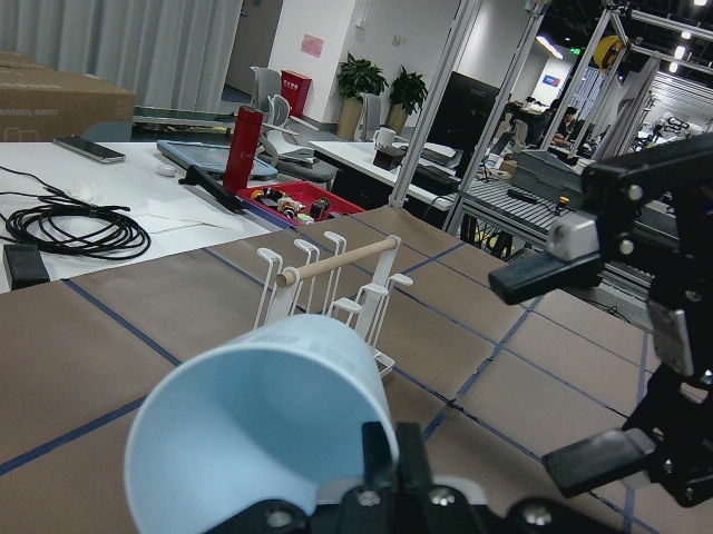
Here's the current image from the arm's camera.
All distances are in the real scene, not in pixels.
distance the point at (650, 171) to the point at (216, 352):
257 millimeters
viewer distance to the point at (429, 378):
735 millimeters
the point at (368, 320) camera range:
618 millimeters
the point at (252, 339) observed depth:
154 millimeters
